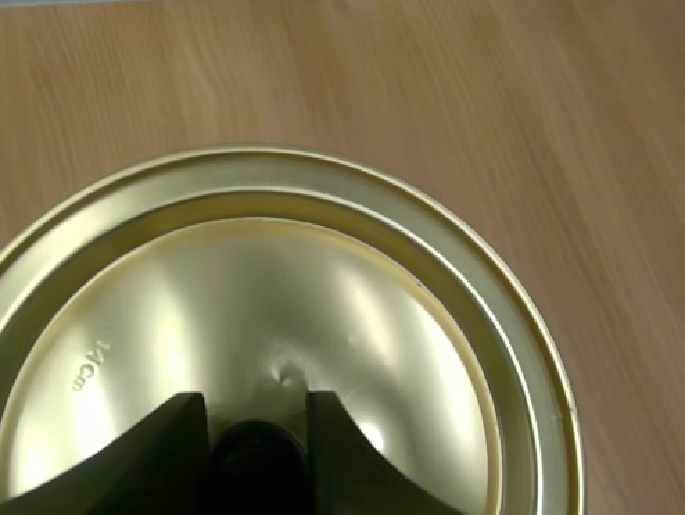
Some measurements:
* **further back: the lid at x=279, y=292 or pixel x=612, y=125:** Pixel x=612, y=125.
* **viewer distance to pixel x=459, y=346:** 161 mm.
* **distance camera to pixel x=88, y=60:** 354 mm.
